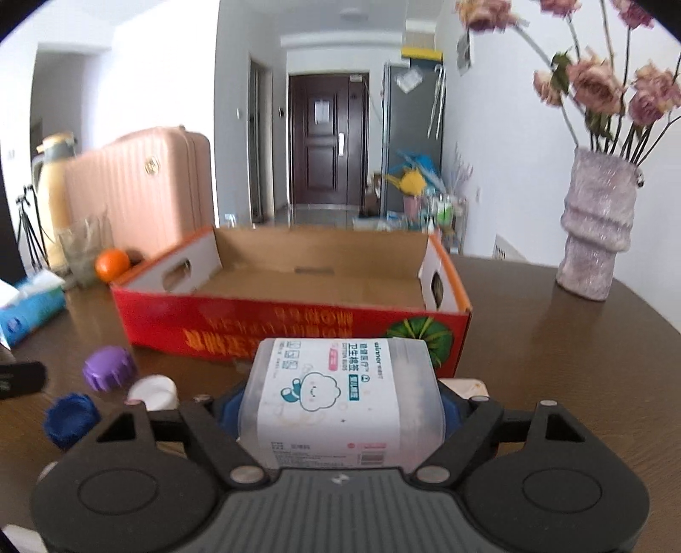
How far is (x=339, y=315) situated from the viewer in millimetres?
231

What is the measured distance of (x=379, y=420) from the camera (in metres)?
0.105

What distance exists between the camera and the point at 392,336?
0.235m

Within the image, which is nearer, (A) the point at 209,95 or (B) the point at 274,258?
(B) the point at 274,258

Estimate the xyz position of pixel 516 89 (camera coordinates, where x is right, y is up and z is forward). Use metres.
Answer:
(0.758, 0.946, 0.975)

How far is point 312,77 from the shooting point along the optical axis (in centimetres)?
373.0

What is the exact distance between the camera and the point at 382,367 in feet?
0.414

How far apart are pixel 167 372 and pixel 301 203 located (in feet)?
15.718

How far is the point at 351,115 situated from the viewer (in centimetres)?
399.1

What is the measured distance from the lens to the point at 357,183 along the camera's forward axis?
4478 millimetres

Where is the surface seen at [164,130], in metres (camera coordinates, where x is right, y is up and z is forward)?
(-0.285, 0.284, 0.390)

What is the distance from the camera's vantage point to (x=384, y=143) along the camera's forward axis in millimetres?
2670

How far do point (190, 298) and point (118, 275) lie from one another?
0.312 m

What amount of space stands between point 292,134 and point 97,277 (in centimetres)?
454.0

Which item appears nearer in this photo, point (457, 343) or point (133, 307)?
point (457, 343)

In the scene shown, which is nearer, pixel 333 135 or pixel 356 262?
pixel 356 262

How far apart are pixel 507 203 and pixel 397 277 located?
3.697ft

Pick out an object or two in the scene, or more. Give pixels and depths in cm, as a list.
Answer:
- red carton [298,323]: 24.0 cm
- cotton-swab box [341,396]: 11.4 cm
